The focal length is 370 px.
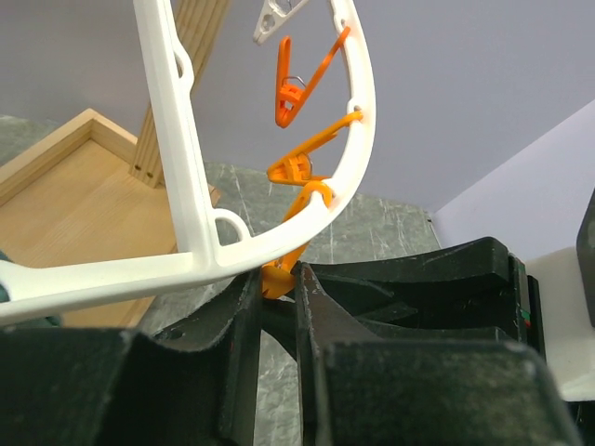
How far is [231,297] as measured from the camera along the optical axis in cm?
10.0

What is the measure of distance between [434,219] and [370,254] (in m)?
0.352

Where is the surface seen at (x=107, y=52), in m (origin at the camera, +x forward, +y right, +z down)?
(0.485, -0.255, -0.233)

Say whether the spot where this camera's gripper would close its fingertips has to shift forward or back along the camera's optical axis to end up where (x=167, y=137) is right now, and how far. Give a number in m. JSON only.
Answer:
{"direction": "back", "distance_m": 0.040}

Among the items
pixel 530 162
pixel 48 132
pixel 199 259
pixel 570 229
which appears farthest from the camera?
pixel 530 162

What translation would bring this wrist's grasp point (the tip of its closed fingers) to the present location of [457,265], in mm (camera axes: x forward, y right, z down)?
(6, 75, -1)

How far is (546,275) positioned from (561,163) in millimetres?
812

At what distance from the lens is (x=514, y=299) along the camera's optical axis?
141mm

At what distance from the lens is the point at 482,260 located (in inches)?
5.91

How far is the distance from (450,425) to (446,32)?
0.656 m

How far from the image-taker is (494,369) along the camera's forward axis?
0.032 m

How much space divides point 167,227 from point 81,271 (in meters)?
0.499

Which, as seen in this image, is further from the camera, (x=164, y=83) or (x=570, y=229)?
(x=570, y=229)

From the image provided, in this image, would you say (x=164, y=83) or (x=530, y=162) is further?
(x=530, y=162)

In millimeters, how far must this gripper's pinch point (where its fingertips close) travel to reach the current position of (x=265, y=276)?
9

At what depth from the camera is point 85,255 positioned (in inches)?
18.68

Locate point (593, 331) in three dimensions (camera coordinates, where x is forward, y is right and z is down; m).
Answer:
(0.126, 0.104, 0.037)

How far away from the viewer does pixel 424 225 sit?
3.201 feet

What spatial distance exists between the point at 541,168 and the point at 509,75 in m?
0.277

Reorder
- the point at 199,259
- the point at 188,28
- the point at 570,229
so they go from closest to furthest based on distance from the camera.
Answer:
the point at 199,259 → the point at 188,28 → the point at 570,229

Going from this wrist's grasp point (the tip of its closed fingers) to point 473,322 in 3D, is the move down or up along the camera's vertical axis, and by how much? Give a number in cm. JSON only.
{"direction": "down", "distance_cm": 2.2}

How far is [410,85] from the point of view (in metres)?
0.638

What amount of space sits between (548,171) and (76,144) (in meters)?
0.937

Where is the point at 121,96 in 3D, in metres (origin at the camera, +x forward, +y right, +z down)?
(0.543, -0.263, -0.195)

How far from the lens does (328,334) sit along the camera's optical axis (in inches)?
3.02

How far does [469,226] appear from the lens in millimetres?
957

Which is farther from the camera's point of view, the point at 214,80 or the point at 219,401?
the point at 214,80
